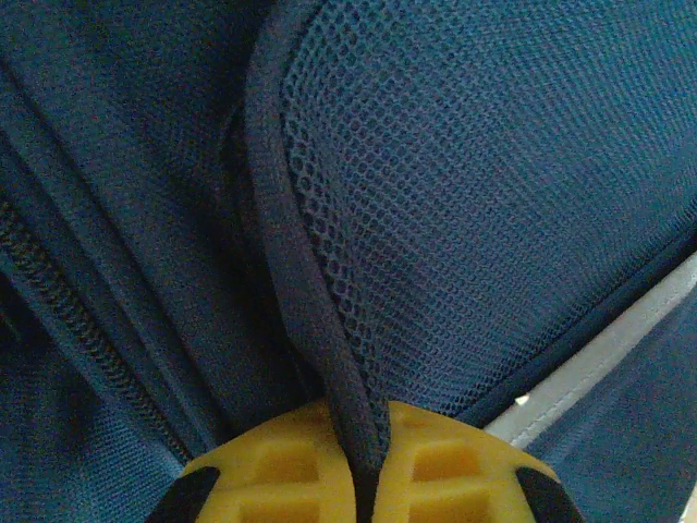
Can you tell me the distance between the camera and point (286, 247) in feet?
0.217

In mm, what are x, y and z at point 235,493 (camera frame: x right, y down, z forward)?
(-15, 31, 58)

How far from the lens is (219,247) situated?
0.086 m

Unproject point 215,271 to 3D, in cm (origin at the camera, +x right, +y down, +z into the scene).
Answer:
(-2.6, 0.2, 8.6)

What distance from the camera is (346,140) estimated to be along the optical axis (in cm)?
7.6

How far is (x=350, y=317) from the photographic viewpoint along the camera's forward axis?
0.069m

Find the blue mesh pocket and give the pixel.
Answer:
(469, 196)

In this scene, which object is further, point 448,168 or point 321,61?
point 448,168

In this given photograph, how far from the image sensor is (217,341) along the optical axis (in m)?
0.089

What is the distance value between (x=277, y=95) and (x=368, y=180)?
0.024 metres

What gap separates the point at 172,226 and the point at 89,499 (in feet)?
0.224

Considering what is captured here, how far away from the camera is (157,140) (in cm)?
7.7

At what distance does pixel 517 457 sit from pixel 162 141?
80mm

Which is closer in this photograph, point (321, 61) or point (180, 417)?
point (321, 61)

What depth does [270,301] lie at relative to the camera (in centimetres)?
9.3

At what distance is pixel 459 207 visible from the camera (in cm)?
9.4

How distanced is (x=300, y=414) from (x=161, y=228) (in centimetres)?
4.3
